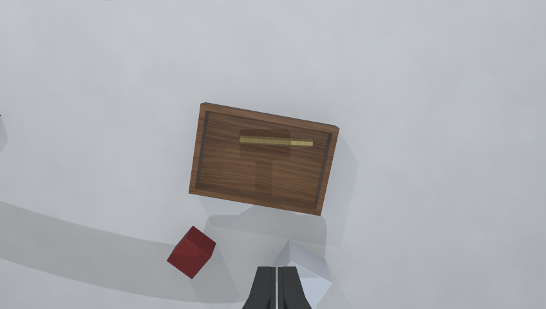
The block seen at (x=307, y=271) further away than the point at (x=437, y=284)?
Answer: no
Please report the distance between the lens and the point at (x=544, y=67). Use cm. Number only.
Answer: 31.4
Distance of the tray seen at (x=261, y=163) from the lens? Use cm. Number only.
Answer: 33.0
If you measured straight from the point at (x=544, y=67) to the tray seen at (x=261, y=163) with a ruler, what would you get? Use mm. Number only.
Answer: 274
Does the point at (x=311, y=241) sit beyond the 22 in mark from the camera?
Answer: no
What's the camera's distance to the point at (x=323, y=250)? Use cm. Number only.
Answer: 35.1
